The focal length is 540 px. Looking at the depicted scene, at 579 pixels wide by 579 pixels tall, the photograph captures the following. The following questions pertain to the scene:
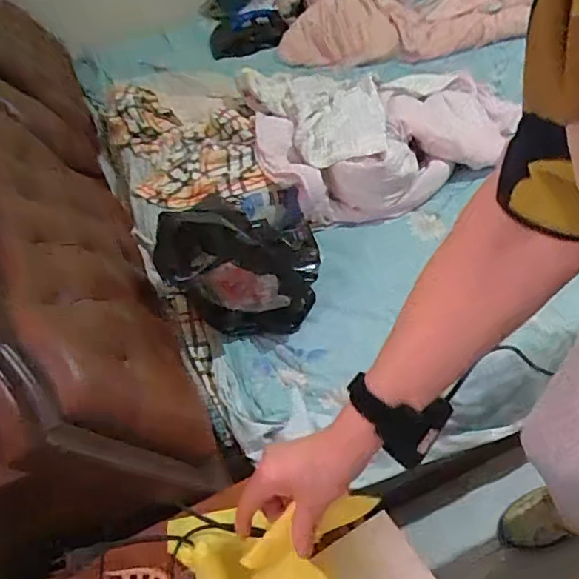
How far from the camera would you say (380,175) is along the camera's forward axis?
95.7 cm

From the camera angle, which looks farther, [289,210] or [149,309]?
[289,210]

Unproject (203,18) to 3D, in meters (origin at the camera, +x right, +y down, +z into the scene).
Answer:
(-0.295, -0.928, 1.835)

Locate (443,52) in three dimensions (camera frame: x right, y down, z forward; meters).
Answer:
(0.431, -0.663, 1.505)

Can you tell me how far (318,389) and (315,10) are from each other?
134.6cm

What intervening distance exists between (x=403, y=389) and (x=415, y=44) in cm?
135.5

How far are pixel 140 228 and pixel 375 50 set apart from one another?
3.259 ft

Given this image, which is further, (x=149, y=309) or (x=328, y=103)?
(x=328, y=103)

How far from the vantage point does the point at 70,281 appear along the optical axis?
0.671 m

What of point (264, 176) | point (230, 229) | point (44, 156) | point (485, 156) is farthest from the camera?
point (485, 156)

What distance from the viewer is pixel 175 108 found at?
1248mm

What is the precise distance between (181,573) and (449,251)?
0.444m

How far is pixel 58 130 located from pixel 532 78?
43.77 inches

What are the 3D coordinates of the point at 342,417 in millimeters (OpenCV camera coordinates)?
(45, 109, 457)

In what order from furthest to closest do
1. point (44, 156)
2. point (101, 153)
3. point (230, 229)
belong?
point (101, 153) > point (44, 156) > point (230, 229)

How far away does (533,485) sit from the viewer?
111.8 centimetres

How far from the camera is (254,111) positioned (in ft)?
3.805

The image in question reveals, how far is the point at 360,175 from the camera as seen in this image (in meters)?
0.978

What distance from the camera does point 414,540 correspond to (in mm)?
1114

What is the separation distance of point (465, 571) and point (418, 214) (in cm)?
68.6

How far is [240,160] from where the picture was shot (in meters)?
1.039

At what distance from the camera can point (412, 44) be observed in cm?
151.7

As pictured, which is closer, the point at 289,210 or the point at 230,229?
the point at 230,229
